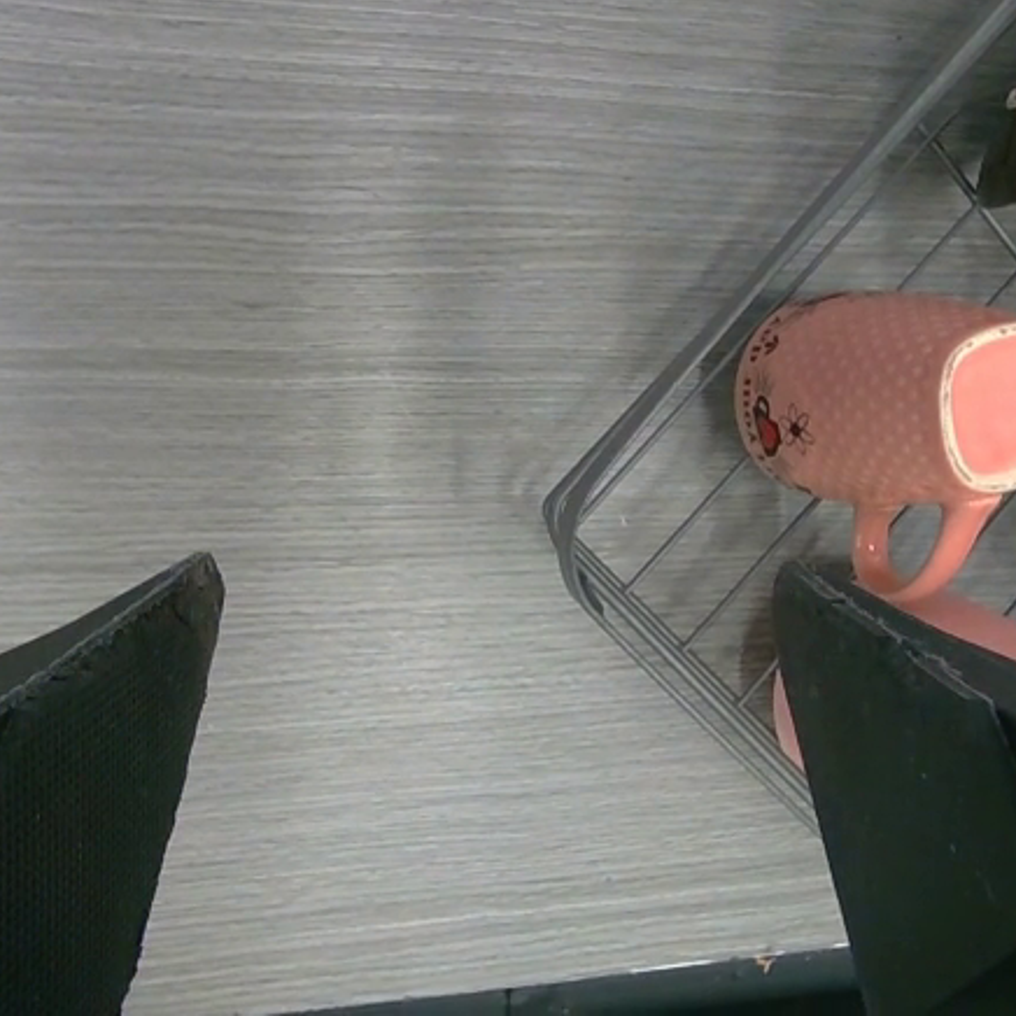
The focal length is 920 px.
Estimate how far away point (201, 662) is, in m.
0.139
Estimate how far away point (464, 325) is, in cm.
31.3
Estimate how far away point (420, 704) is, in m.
0.319
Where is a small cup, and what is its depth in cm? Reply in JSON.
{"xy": [884, 404], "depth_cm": 24.9}
